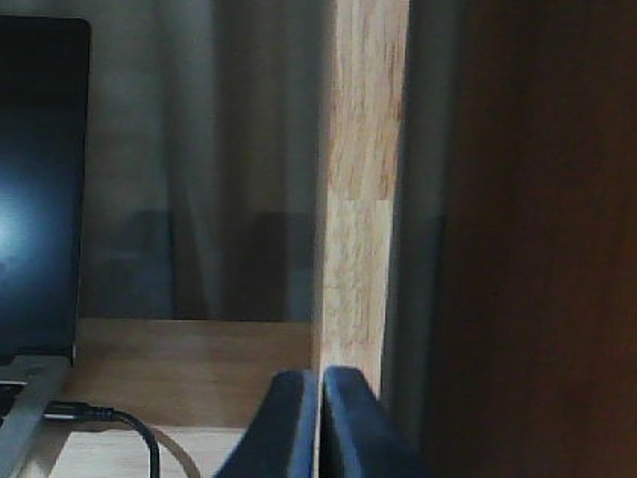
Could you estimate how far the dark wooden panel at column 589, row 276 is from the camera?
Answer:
43.0 centimetres
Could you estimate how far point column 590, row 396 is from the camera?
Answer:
42.3 centimetres
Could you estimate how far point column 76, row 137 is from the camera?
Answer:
51.0 centimetres
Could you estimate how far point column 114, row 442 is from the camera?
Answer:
42.6 centimetres
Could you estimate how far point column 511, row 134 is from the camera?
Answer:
55.6 centimetres
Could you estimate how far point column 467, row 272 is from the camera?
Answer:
65.6 centimetres
